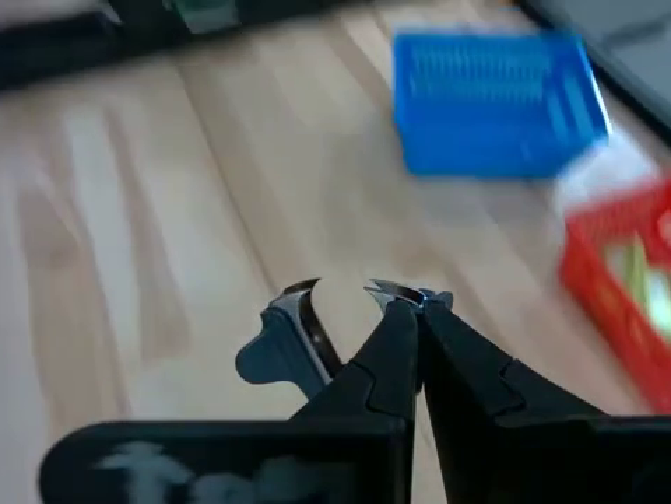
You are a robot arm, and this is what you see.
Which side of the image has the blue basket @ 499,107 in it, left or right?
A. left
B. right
B
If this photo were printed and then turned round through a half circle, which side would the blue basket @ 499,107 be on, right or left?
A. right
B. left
B
